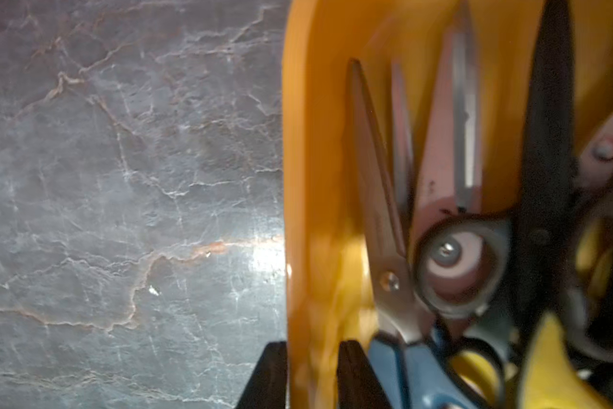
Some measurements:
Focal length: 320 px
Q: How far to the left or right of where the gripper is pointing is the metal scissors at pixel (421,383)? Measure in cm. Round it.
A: 4 centimetres right
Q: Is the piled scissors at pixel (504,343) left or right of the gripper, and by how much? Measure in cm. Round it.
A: 7 centimetres right
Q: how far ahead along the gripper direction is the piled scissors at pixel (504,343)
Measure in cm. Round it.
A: 2 centimetres
